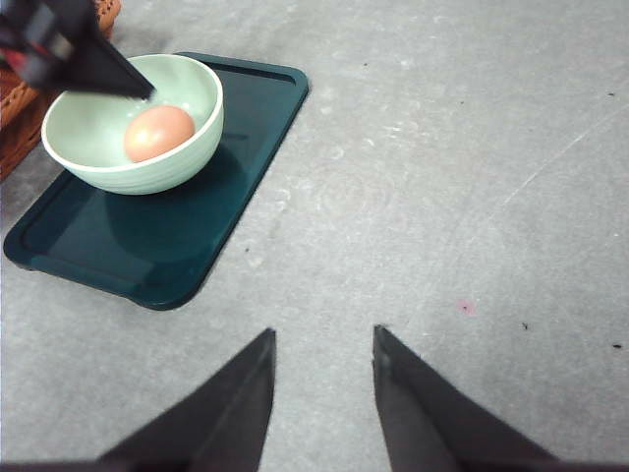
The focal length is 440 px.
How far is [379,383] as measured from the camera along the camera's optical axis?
0.359ft

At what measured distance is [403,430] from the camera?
0.301ft

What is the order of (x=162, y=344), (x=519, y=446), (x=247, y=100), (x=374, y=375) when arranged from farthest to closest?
(x=247, y=100) > (x=162, y=344) > (x=374, y=375) > (x=519, y=446)

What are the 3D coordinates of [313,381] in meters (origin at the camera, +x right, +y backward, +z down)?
(-0.006, -0.270, 0.089)

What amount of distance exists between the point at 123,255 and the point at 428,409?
297mm

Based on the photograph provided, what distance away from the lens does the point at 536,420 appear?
249mm

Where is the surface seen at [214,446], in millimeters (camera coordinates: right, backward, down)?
(-18, -73, 35)

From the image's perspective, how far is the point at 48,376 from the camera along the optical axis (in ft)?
0.925

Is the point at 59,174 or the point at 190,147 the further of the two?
the point at 59,174

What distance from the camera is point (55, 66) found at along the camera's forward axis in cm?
26.2

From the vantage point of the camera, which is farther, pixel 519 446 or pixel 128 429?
pixel 128 429

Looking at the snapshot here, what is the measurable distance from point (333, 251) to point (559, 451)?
0.587ft

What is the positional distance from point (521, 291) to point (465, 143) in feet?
0.463

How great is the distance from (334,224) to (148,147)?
15.1 centimetres

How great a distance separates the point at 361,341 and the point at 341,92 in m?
0.248

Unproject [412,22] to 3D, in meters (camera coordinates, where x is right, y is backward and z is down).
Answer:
(0.097, -0.486, -0.231)

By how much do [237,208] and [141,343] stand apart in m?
0.117

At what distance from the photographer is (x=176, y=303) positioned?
0.986ft

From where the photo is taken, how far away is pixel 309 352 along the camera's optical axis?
28.0 cm

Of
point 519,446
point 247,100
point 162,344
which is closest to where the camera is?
point 519,446

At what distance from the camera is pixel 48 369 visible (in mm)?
285

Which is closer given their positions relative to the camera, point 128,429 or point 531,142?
point 128,429

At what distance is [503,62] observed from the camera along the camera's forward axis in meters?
0.435
